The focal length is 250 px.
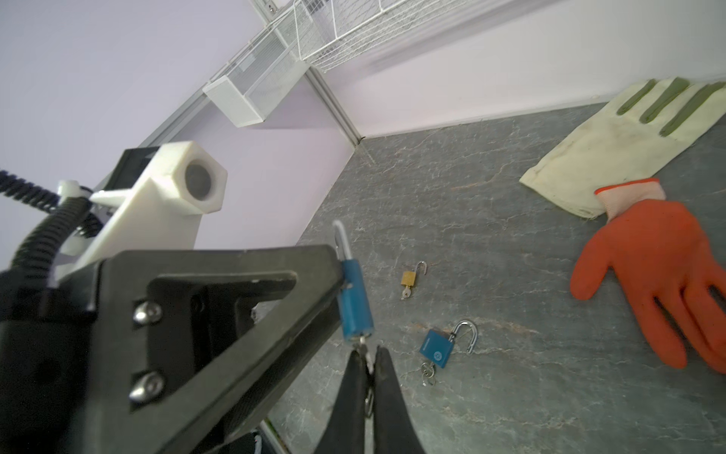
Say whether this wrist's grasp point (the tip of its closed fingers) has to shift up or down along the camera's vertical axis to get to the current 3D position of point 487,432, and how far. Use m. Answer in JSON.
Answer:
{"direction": "down", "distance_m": 0.178}

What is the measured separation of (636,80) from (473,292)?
44.0 centimetres

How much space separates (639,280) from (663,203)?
9.6 cm

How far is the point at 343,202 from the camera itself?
0.722 m

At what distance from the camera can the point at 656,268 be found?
0.274 meters

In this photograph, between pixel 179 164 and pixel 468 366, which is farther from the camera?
pixel 468 366

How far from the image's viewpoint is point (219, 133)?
626 millimetres

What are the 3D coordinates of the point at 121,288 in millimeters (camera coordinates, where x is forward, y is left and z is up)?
(85, 82, -22)

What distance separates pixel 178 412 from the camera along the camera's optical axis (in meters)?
0.071

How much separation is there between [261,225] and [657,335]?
740 millimetres

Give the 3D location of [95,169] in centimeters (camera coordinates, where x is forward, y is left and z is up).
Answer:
(48.4, 51.8, 8.7)

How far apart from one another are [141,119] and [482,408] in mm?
761

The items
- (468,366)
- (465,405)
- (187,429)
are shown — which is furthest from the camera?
(468,366)

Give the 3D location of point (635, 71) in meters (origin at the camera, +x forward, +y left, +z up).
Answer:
(0.423, -0.447, 0.229)

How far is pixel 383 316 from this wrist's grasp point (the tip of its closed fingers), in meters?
0.372

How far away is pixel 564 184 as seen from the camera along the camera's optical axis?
15.59 inches

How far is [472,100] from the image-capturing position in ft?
1.985

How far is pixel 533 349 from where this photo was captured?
309 mm

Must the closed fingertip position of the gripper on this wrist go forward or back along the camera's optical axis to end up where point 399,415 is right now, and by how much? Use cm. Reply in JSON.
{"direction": "back", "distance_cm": 3.2}

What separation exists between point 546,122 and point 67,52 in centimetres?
89.2

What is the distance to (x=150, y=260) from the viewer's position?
0.297ft

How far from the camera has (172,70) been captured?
0.559m

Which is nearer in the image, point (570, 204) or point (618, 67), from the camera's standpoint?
point (570, 204)

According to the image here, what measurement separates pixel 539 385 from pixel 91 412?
1.217 ft

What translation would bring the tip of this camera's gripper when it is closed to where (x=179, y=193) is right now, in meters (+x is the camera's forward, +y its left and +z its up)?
(0.036, 0.095, 0.063)

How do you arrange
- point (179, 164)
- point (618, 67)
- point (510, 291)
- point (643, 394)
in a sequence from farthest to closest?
point (618, 67) > point (510, 291) > point (643, 394) > point (179, 164)
